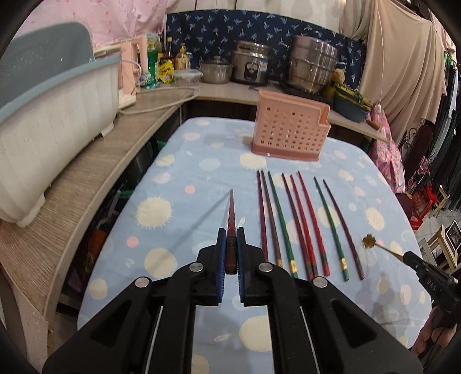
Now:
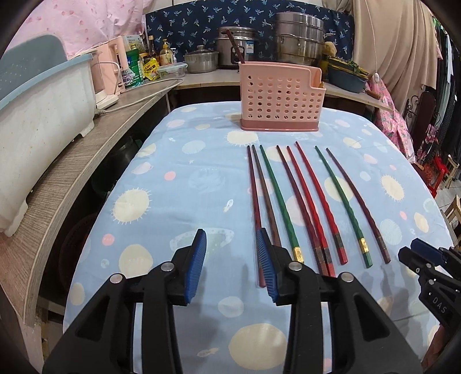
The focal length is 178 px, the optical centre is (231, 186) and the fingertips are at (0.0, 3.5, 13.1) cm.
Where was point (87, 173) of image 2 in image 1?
[113, 177]
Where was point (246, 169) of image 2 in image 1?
[256, 192]
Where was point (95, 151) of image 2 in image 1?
[120, 156]
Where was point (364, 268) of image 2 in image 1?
[342, 281]
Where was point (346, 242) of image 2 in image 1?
[330, 260]
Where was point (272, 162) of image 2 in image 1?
[277, 189]
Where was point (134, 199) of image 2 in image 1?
[157, 207]
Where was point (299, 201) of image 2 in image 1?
[297, 224]
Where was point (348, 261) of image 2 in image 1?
[330, 275]
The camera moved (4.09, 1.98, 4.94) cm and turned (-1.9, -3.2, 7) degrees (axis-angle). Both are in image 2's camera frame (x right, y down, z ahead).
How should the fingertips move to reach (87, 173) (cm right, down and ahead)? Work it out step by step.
Same point in image 1: (113, 177)
Lens distortion: too large to triangulate
Depth ~ 20.4 cm
Right of the camera ~ -21.9 cm
Down from the camera ~ -2.1 cm
Offset = (right, down, depth) - fingertips = (-21.9, -2.1, 20.4) - (0.0, 3.5, 13.1) = (-21.9, -5.6, 7.3) cm
Would closing now pinch that exact spot? no
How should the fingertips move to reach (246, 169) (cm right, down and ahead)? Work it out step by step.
Same point in image 1: (256, 192)
Lens distortion: small
With the camera's turn undone = (256, 192) rotated by (1.9, 3.2, -7) degrees = (266, 182)
Disparity in x = 266 - 246 = 20 px
Pixels from centre = 266 - 231 = 35 px
Depth = (focal length * move right - pixels from centre * move ahead) / disparity = (178 * 4.09 - 35 * 4.94) / 20 = (728.02 - 172.9) / 20 = 555.12 / 20 = 27.8 cm
Right of the camera = (x - centre x) * depth / focal length = (246 - 231) * 27.8 / 178 = 2.3 cm
Down from the camera = (y - centre y) * depth / focal length = (169 - 186) * 27.8 / 178 = -2.7 cm
Offset = (right, down, depth) - fingertips = (2.3, -2.7, 27.8) - (0.0, 3.5, 13.1) = (2.3, -6.2, 14.7) cm
Would closing now pinch that exact spot? no
